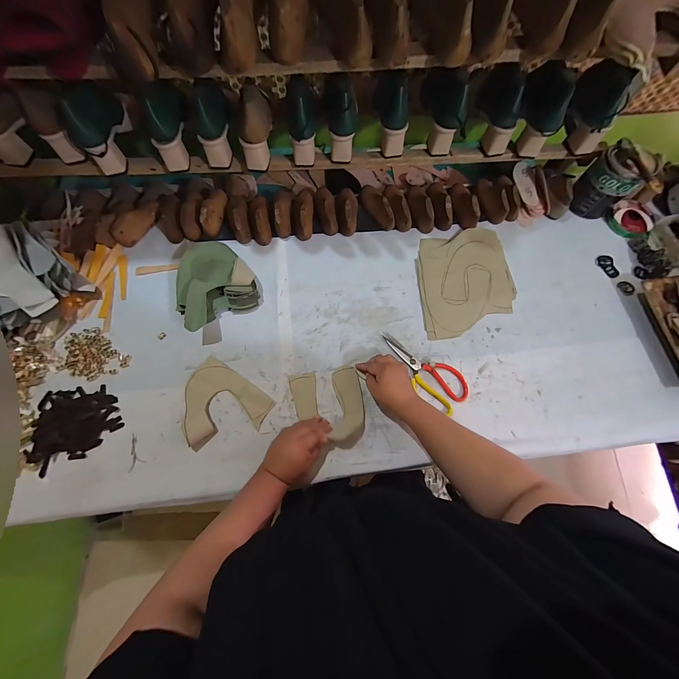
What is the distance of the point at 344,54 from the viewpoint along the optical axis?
1.494 feet

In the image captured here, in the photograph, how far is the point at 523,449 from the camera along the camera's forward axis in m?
0.574

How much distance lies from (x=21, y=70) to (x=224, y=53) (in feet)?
1.092

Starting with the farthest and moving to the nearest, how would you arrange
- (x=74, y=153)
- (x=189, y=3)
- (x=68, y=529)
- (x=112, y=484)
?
(x=68, y=529), (x=74, y=153), (x=112, y=484), (x=189, y=3)

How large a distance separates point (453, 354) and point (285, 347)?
1.223 feet

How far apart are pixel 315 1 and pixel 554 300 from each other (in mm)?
745

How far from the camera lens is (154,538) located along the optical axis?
1.249m

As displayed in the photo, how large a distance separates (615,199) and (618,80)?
0.788 ft

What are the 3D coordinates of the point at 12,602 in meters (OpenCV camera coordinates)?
(-1.227, 0.987, 1.076)

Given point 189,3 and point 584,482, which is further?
point 584,482

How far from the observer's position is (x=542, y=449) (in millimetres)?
575

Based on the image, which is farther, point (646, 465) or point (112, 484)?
point (646, 465)

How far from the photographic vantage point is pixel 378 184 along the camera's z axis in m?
0.929

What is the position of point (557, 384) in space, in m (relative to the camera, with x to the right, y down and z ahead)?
(0.465, 0.096, 0.611)

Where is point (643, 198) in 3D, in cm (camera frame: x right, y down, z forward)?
(75.5, -35.1, 71.2)

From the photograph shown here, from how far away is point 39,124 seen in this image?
1.856 ft

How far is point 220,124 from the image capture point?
59.4 centimetres

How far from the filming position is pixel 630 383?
602 mm

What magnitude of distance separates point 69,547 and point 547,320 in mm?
1923

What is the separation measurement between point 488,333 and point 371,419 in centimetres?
33.1

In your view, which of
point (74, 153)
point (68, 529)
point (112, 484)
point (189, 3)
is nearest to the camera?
point (189, 3)

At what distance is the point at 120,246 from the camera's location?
704 millimetres

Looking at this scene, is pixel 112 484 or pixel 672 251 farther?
pixel 672 251
